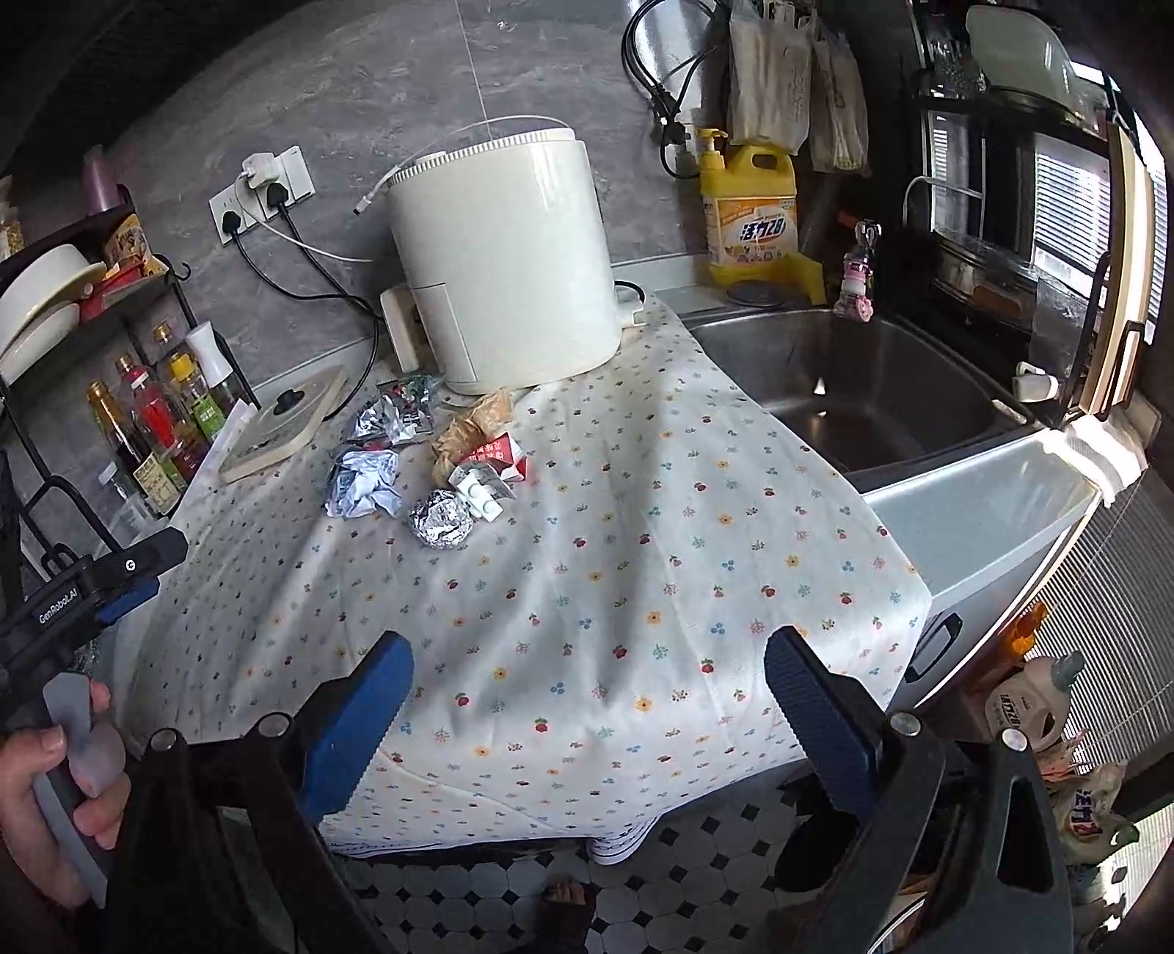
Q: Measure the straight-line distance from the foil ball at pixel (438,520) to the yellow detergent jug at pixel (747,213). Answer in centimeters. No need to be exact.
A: roughly 56 centimeters
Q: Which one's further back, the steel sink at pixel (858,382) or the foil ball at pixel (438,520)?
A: the steel sink
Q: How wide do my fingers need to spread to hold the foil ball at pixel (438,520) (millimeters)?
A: roughly 41 millimeters
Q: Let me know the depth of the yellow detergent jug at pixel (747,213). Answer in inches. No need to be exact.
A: roughly 20 inches
